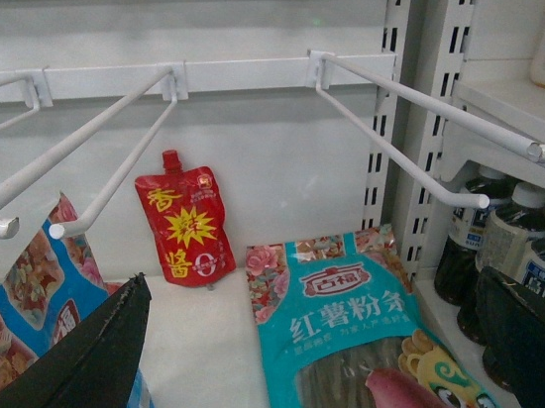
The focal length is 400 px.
Prompt: What's the grasp width for the red spouted sauce pouch near (184, 222)? (in metres) Just the number.
Response: 0.091

Prompt: What's the 3D distance the red spouted sauce pouch near (184, 222) to the teal sweet-potato noodle packet near (355, 344)? (in metres) Just the number.
Response: 0.241

